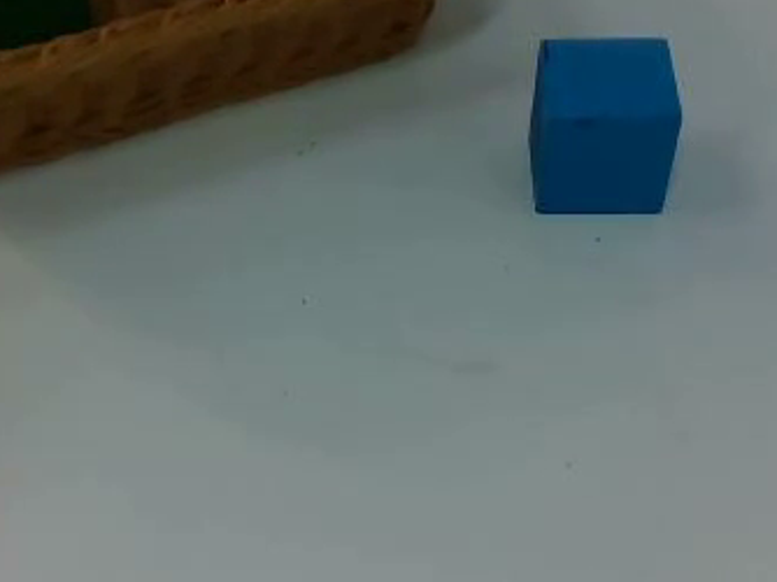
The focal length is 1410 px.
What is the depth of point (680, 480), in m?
0.477
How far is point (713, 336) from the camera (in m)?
0.519
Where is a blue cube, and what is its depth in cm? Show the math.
Pixel: (606, 108)
Edges: (606, 40), (606, 213)
Span in the image = 213 - 40 = 173 px
Physical span ≈ 6.6 cm
Depth = focal length * physical span / span in the image = 1410 * 6.6 / 173 = 53.8 cm
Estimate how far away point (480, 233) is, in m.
0.558
